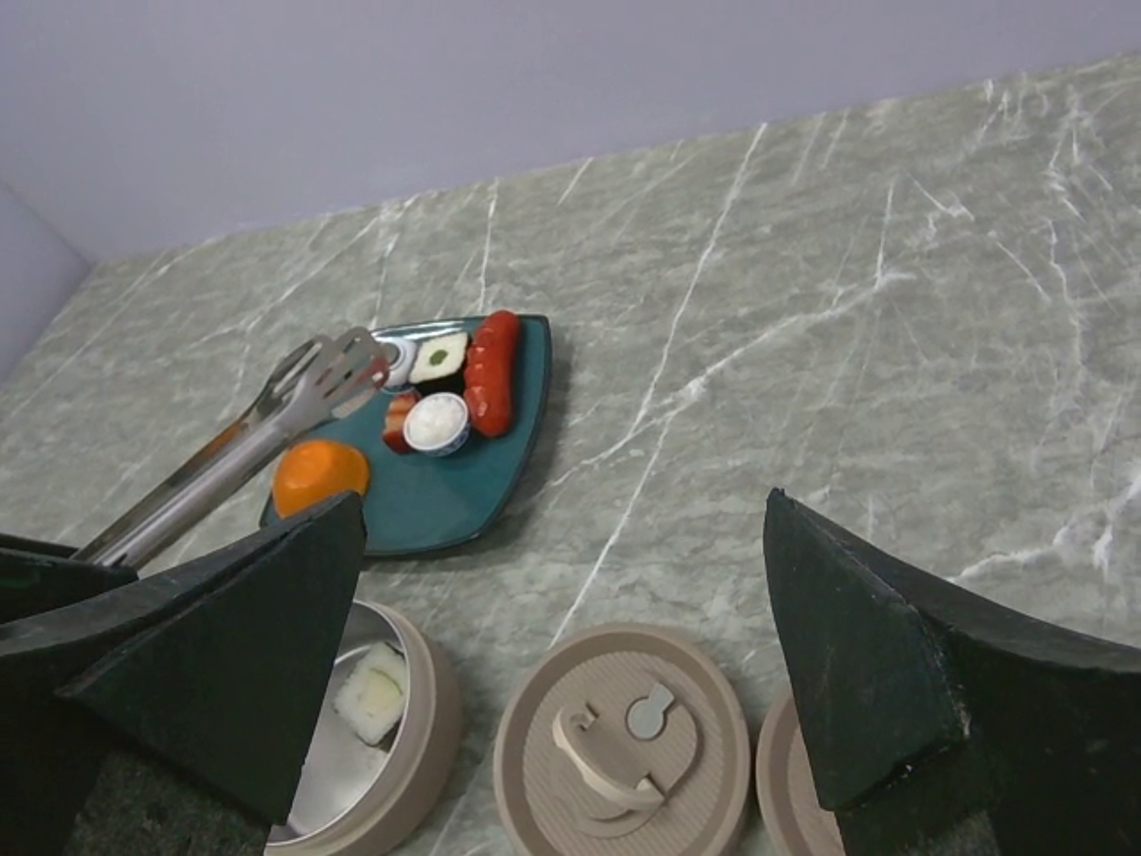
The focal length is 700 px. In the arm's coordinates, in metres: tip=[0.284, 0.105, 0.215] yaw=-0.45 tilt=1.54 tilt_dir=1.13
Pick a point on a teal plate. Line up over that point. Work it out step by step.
Teal plate: at (425, 503)
Spot straight below the gripper: (728, 737)
Error right in the image ≈ -0.168 m
Error up in the image ≈ 0.148 m
Image right, in the arm's axes = (cos(yaw), sin(yaw)) = (cos(-0.45), sin(-0.45)) = (0.900, -0.435)
Image up, in the arm's axes = (-sin(yaw), cos(yaw)) = (0.435, 0.900)
Move = error right × image right + error up × image up = -0.168 × (0.900, -0.435) + 0.148 × (0.435, 0.900) = (-0.087, 0.206) m
New position = tip + move = (0.284, 0.105) + (-0.087, 0.206) = (0.197, 0.311) m
Distance to move = √((-0.087)² + 0.206²) = 0.224 m
Already lined up (within 0.02 m)? 0.224 ≥ 0.02, so no
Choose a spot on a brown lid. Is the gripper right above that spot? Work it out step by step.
Brown lid: at (624, 735)
Spot straight below the gripper: (728, 737)
Error right in the image ≈ -0.046 m
Error up in the image ≈ 0.005 m
Image right, in the arm's axes = (cos(yaw), sin(yaw)) = (cos(-0.45), sin(-0.45)) = (0.900, -0.435)
Image up, in the arm's axes = (-sin(yaw), cos(yaw)) = (0.435, 0.900)
Move = error right × image right + error up × image up = -0.046 × (0.900, -0.435) + 0.005 × (0.435, 0.900) = (-0.039, 0.025) m
New position = tip + move = (0.284, 0.105) + (-0.039, 0.025) = (0.245, 0.130) m
Distance to move = √((-0.039)² + 0.025²) = 0.046 m
Lined up (within 0.02 m)? 0.046 ≥ 0.02, so no
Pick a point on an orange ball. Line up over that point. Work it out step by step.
Orange ball: at (318, 468)
Spot straight below the gripper: (728, 737)
Error right in the image ≈ -0.231 m
Error up in the image ≈ 0.170 m
Image right, in the arm's axes = (cos(yaw), sin(yaw)) = (cos(-0.45), sin(-0.45)) = (0.900, -0.435)
Image up, in the arm's axes = (-sin(yaw), cos(yaw)) = (0.435, 0.900)
Move = error right × image right + error up × image up = -0.231 × (0.900, -0.435) + 0.170 × (0.435, 0.900) = (-0.134, 0.253) m
New position = tip + move = (0.284, 0.105) + (-0.134, 0.253) = (0.150, 0.358) m
Distance to move = √((-0.134)² + 0.253²) = 0.286 m
Already lined up (within 0.02 m)? 0.286 ≥ 0.02, so no
